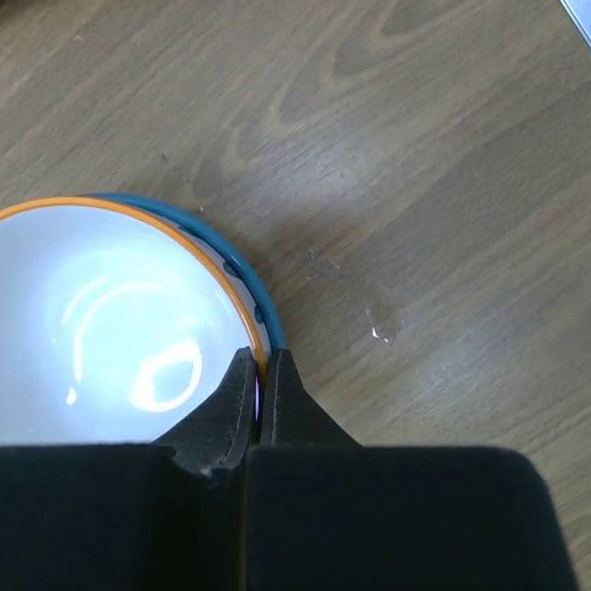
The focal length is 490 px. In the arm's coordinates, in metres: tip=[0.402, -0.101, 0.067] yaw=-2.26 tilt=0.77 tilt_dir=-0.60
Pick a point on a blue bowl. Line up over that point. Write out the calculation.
Blue bowl: at (267, 307)
Where the gripper would land: (281, 332)
Offset right in the picture ≈ -0.001 m
Offset up in the picture ≈ 0.016 m
Picture right, in the arm's axes = (cos(yaw), sin(yaw)) = (cos(-2.26), sin(-2.26)) = (-0.636, -0.772)
Picture up, in the arm's axes = (-sin(yaw), cos(yaw)) = (0.772, -0.636)
Move = offset right × picture right + offset up × picture up = -0.001 × (-0.636, -0.772) + 0.016 × (0.772, -0.636) = (0.013, -0.009) m
New position = tip + move = (0.402, -0.101) + (0.013, -0.009) = (0.415, -0.110) m
Distance to move = √(0.013² + (-0.009)²) = 0.016 m
Lined up to begin with (within 0.02 m)? 0.016 < 0.02, so yes
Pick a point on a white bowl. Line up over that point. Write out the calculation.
White bowl: at (76, 320)
Where the gripper would land: (281, 332)
Offset right in the picture ≈ -0.076 m
Offset up in the picture ≈ 0.009 m
Picture right, in the arm's axes = (cos(yaw), sin(yaw)) = (cos(-2.26), sin(-2.26)) = (-0.636, -0.772)
Picture up, in the arm's axes = (-sin(yaw), cos(yaw)) = (0.772, -0.636)
Move = offset right × picture right + offset up × picture up = -0.076 × (-0.636, -0.772) + 0.009 × (0.772, -0.636) = (0.055, 0.053) m
New position = tip + move = (0.402, -0.101) + (0.055, 0.053) = (0.457, -0.048) m
Distance to move = √(0.055² + 0.053²) = 0.076 m
Lined up to begin with (within 0.02 m)? 0.076 ≥ 0.02, so no
